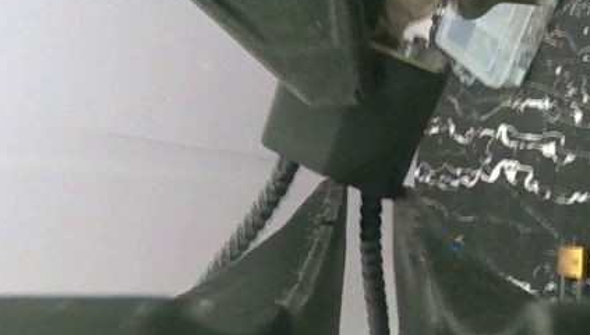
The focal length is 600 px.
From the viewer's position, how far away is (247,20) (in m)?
0.117

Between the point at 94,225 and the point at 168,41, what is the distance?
224 millimetres

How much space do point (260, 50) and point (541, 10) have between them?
0.544m

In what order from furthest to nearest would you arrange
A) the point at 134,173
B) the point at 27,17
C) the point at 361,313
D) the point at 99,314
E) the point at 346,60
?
the point at 361,313 > the point at 134,173 > the point at 27,17 > the point at 346,60 > the point at 99,314

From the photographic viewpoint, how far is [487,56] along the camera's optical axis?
0.622 meters

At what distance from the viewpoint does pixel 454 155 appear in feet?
2.414

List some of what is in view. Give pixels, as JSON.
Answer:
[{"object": "ribbed black cable", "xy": [370, 284]}]

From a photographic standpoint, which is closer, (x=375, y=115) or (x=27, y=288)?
(x=375, y=115)

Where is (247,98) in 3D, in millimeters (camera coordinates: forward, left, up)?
(757, 56, 86)

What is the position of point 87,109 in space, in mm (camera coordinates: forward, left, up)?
(699, 227, 66)

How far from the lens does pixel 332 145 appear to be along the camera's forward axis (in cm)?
12.6

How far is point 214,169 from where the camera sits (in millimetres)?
752

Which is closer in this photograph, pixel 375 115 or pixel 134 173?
pixel 375 115

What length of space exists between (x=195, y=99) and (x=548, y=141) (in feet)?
1.333

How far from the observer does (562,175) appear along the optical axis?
1.833 feet

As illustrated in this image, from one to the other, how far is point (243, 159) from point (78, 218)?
0.194 metres

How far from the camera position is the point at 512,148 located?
632 mm

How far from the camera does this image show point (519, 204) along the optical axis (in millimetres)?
615
